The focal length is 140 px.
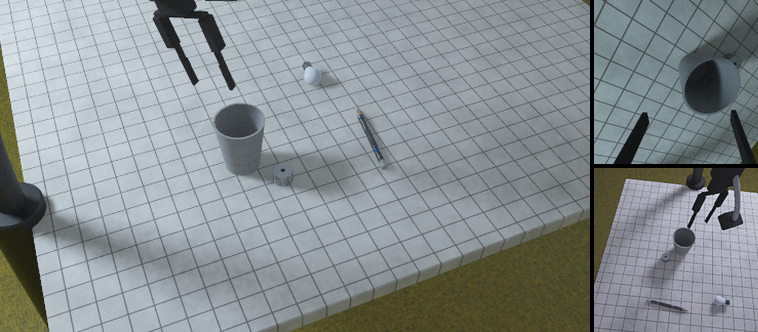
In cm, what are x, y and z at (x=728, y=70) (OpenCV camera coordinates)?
(7.3, -1.7, 18.2)

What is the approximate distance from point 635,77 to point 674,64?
0.223 feet

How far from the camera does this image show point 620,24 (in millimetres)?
215

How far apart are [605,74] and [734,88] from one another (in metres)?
0.198

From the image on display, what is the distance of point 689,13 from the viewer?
221 millimetres

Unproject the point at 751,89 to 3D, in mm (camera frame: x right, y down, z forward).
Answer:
(176, 18, 295)

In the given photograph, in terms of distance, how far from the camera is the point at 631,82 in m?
0.249

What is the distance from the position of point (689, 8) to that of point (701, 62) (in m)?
0.114

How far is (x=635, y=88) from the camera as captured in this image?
0.254m

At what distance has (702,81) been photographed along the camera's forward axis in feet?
0.827

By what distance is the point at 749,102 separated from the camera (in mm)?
308

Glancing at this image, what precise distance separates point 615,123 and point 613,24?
0.553 feet

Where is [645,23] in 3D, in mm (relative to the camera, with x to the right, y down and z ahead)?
(-44, -88, 219)

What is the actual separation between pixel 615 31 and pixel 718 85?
17.2cm

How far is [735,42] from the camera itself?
0.249m

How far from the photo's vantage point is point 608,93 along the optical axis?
25.0 centimetres

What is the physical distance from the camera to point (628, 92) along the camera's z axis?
0.835ft
